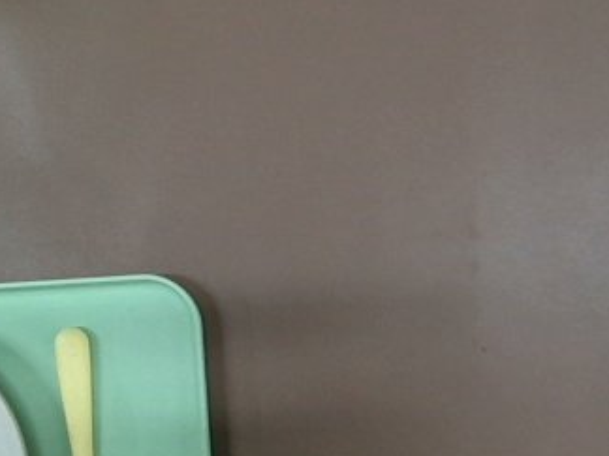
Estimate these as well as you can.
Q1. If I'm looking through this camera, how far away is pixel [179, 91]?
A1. roughly 48.2 centimetres

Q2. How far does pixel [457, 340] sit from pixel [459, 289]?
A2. roughly 3.1 centimetres

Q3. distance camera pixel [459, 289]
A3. roughly 43.9 centimetres

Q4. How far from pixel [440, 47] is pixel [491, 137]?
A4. roughly 6.4 centimetres

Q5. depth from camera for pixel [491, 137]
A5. roughly 44.2 centimetres

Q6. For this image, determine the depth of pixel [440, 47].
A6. roughly 45.2 centimetres

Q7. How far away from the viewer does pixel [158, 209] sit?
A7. roughly 48.0 centimetres

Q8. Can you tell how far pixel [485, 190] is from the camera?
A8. roughly 44.0 centimetres

